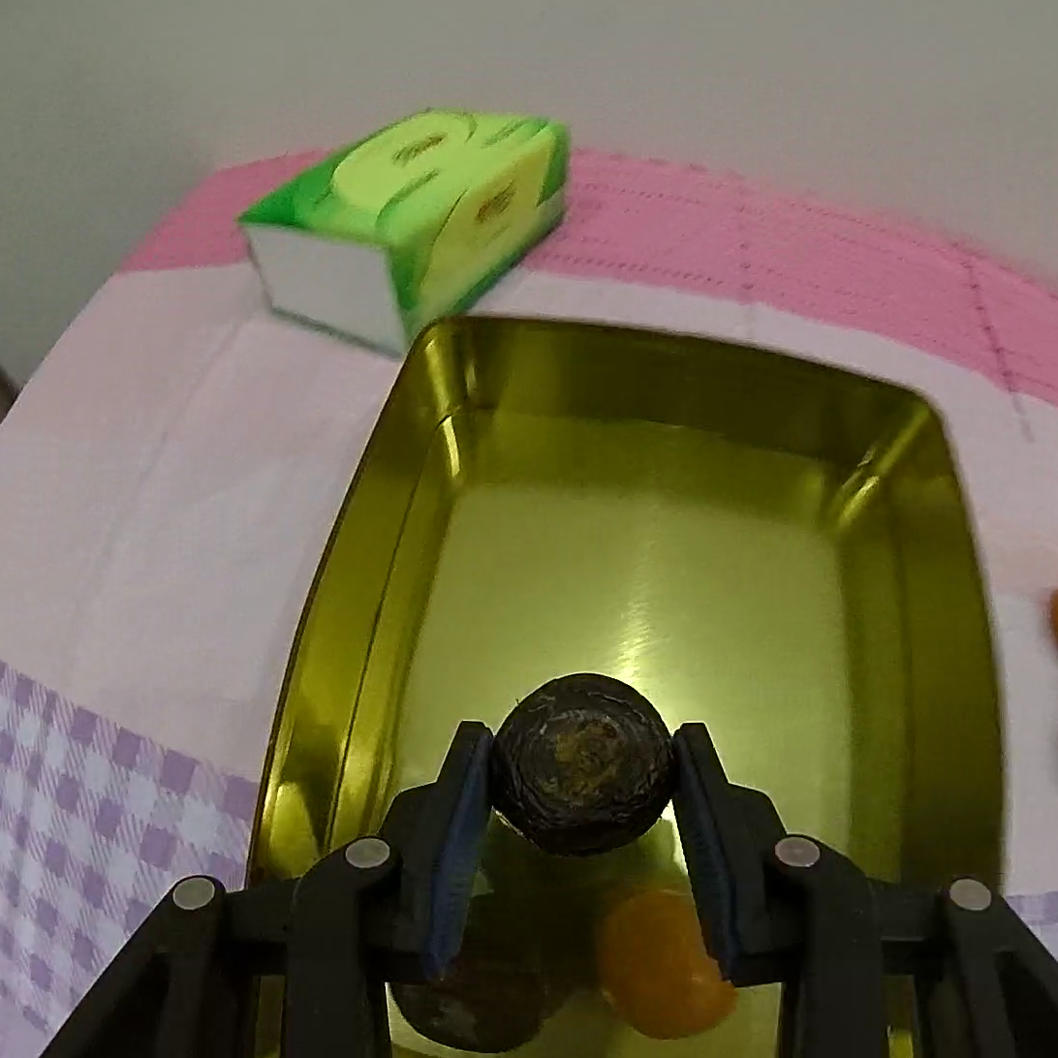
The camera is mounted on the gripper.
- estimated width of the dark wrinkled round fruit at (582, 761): 3.5 cm
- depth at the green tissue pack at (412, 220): 18.4 cm
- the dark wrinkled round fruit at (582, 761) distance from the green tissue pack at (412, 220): 19.5 cm
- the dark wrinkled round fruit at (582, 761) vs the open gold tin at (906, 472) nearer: the dark wrinkled round fruit
